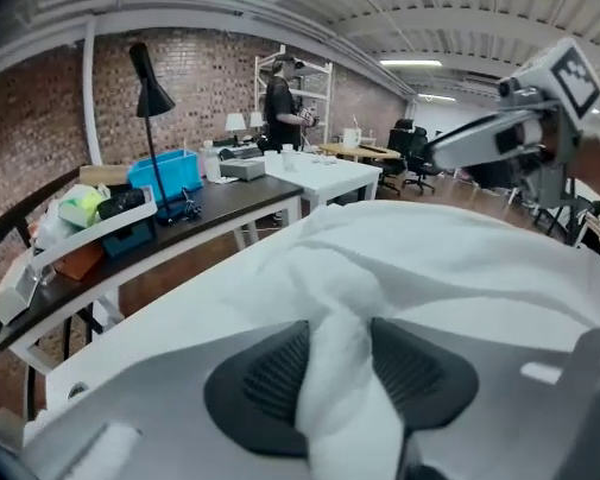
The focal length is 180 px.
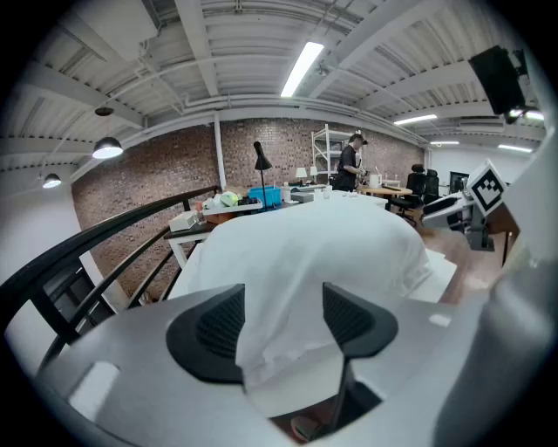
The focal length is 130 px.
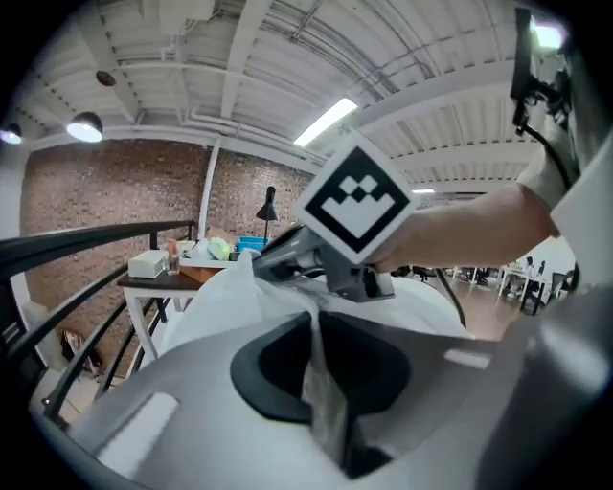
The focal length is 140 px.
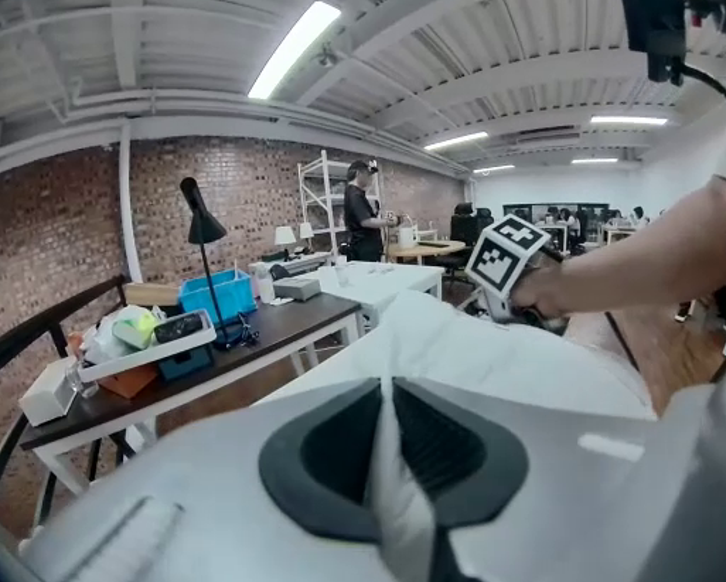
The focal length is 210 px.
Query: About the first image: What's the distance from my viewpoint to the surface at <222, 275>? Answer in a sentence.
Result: The z-distance from the camera to the surface at <222, 275> is 1.0 ft.
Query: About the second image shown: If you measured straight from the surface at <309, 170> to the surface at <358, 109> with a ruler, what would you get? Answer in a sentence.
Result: The surface at <309, 170> and the surface at <358, 109> are 6.6 ft apart.
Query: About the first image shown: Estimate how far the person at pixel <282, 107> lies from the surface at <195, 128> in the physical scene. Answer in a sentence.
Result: The straight-line distance between the surface at <195, 128> and the person at pixel <282, 107> is 4.8 ft.
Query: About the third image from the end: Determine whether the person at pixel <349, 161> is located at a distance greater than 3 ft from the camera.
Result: yep
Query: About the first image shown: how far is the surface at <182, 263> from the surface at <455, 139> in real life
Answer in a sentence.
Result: The distance of the surface at <455, 139> from the surface at <182, 263> is about 6.1 ft.
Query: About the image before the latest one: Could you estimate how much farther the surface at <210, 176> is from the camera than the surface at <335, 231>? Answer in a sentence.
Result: Relative to the surface at <335, 231>, the surface at <210, 176> is further back by 6.5 ft.
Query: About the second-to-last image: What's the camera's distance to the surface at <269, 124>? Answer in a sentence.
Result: From the look of it, the surface at <269, 124> is 7.4 ft from the camera.
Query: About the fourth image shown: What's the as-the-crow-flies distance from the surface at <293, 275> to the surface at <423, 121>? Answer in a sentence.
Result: The distance from the surface at <293, 275> to the surface at <423, 121> is 12.1 ft.
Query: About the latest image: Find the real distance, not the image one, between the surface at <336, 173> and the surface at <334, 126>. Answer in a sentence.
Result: The segment joining the surface at <336, 173> and the surface at <334, 126> has a length of 2.5 ft.
